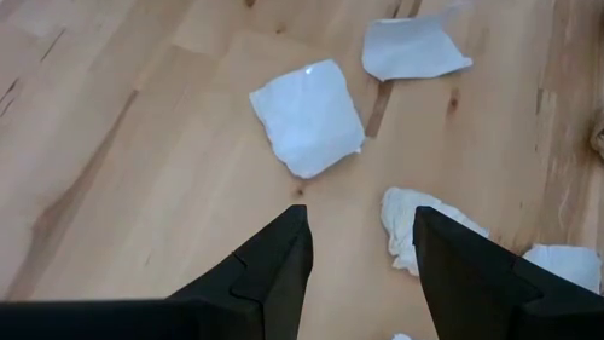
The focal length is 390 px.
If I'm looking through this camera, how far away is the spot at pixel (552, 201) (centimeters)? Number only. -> 28.1
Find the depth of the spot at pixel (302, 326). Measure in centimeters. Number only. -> 24.7
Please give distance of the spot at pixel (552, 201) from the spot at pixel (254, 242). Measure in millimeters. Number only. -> 281
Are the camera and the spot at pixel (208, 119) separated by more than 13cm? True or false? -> true
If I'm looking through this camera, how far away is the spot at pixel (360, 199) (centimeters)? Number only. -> 27.5
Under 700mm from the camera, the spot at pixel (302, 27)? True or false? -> true
